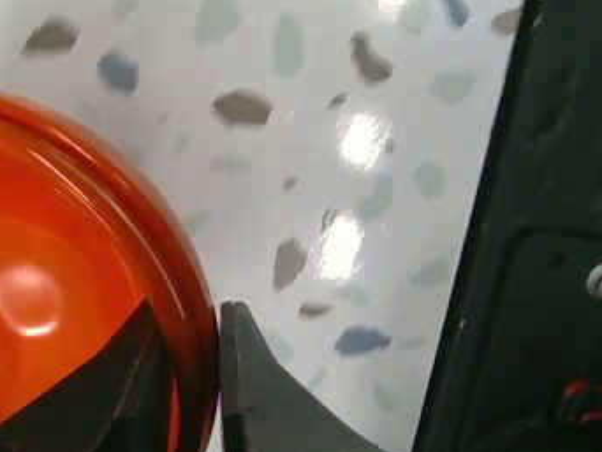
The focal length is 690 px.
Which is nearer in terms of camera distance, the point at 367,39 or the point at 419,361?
the point at 367,39

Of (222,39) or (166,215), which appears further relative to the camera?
(222,39)

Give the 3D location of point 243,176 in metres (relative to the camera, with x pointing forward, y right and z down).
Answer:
(0.250, -0.021, -0.018)

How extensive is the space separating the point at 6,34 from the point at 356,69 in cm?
12.3

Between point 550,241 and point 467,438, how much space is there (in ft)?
0.275

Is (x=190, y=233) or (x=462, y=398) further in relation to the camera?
(x=462, y=398)

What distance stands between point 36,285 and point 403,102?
142 millimetres

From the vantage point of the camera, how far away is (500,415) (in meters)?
0.275

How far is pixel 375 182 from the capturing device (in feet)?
0.836

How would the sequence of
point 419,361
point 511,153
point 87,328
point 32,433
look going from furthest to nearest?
point 419,361
point 511,153
point 87,328
point 32,433

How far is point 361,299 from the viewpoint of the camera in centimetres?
26.9

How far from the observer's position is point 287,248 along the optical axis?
26.0cm

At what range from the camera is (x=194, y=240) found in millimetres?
256

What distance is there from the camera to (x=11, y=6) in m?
0.224

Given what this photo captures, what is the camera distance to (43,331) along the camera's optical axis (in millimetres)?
171

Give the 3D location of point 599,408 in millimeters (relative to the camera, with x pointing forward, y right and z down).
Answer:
(278, 115, 71)

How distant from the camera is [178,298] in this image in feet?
0.413

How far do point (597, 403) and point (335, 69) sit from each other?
0.166 meters

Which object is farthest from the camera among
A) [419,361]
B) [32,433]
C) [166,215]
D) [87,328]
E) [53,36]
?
[419,361]

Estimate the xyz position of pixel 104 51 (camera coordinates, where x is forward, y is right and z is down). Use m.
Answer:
(0.232, -0.069, -0.061)

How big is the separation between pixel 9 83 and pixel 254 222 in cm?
10.1

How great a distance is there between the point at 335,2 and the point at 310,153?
0.175 ft

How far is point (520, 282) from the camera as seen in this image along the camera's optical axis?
0.267 meters
